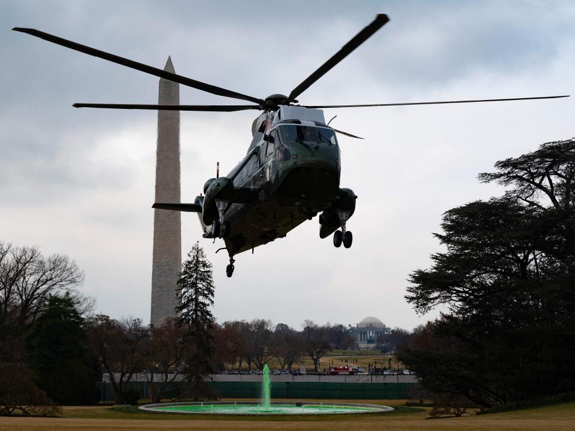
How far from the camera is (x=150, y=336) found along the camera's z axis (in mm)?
78562

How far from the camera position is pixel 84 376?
6178 cm

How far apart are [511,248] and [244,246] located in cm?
2481

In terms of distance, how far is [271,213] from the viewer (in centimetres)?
1998

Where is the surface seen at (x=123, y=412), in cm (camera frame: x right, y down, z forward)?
(-1097, 1317, 4947)

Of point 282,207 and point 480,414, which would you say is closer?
point 282,207

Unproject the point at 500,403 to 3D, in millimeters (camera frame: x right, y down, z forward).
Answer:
(12810, 11297, 44594)

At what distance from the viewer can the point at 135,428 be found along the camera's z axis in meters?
23.9

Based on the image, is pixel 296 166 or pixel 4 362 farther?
pixel 4 362

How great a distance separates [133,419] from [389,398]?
3704 cm

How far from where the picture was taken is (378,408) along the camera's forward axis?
1965 inches

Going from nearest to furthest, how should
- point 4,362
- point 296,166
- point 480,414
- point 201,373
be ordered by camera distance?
1. point 296,166
2. point 480,414
3. point 4,362
4. point 201,373

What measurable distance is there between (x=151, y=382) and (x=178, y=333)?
6.29 m

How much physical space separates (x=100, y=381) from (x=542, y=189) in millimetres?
43926

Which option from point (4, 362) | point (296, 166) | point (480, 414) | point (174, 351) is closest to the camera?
point (296, 166)

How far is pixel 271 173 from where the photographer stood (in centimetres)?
1866

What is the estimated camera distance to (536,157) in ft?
149

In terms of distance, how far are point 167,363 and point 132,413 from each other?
844 inches

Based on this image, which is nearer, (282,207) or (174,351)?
(282,207)

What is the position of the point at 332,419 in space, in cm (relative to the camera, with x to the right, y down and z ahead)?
(254, 1149, 4166)

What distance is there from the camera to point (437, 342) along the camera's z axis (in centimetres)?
7231

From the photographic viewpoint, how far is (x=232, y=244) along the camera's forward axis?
23938mm

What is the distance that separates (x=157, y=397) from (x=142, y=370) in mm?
5464
